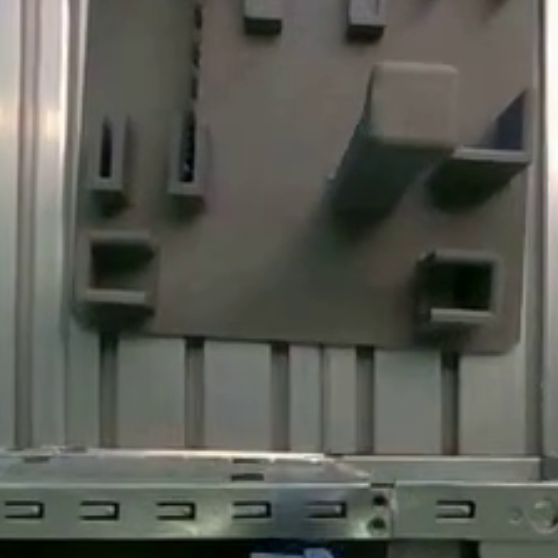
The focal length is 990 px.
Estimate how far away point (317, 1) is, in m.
0.450
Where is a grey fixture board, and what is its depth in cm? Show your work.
Position in the image: (310, 108)
Edge pixels: (84, 105), (537, 114)
Apparent span = √((537 - 84)² + (114 - 105)²) = 453 px
Actual span ≈ 20.1 cm
Depth = focal length × actual span / apparent span = 990 × 20.1 / 453 = 43.9 cm
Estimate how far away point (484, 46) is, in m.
0.454
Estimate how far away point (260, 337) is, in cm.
45.1
